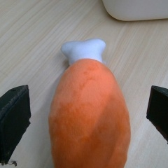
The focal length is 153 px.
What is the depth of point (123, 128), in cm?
12.8
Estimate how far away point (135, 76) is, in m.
0.199
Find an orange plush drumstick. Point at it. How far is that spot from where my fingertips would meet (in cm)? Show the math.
Where the fingertips would meet: at (88, 94), depth ≈ 11.4 cm
Orange plush drumstick: at (89, 115), depth ≈ 12.4 cm
Forward = object depth − fingertip depth = 12.4 − 11.4 = 1.0 cm
Right of the fingertips ≈ 0.2 cm
Down from the fingertips ≈ 1.8 cm
Total distance = √(forward² + right² + down²) = √(1.0² + 0.2² + 1.8²) = 2.1 cm
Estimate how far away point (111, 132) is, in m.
0.121
